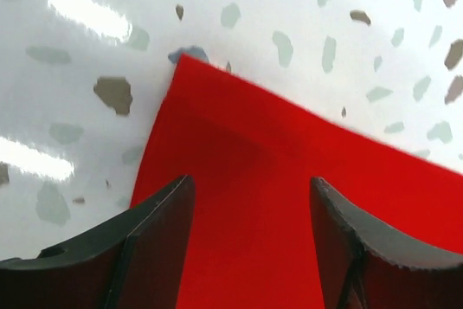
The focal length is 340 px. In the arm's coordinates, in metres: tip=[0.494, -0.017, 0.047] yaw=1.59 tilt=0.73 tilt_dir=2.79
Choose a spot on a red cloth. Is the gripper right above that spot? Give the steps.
Red cloth: at (251, 148)
Going straight down, the gripper lands at: (233, 163)
Gap right in the image ≈ 0.009 m
Gap up in the image ≈ 0.008 m
Image right, in the arm's axes = (cos(yaw), sin(yaw)) = (cos(1.59), sin(1.59)) = (-0.019, 1.000)
Image up, in the arm's axes = (-sin(yaw), cos(yaw)) = (-1.000, -0.019)
Move = gap right * image right + gap up * image up = 0.009 * (-0.019, 1.000) + 0.008 * (-1.000, -0.019) = (-0.008, 0.009) m
Target = tip + move = (0.494, -0.017) + (-0.008, 0.009) = (0.486, -0.008) m
Length of the move = sqrt((-0.008)^2 + 0.009^2) = 0.012 m
Lined up (within 0.02 m)? 0.012 < 0.02, so yes
